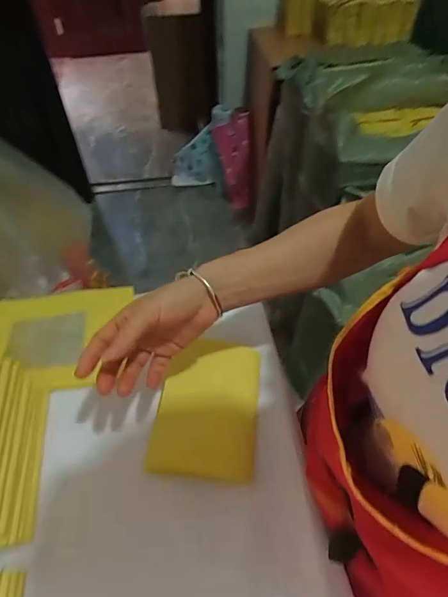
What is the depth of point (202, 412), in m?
0.41
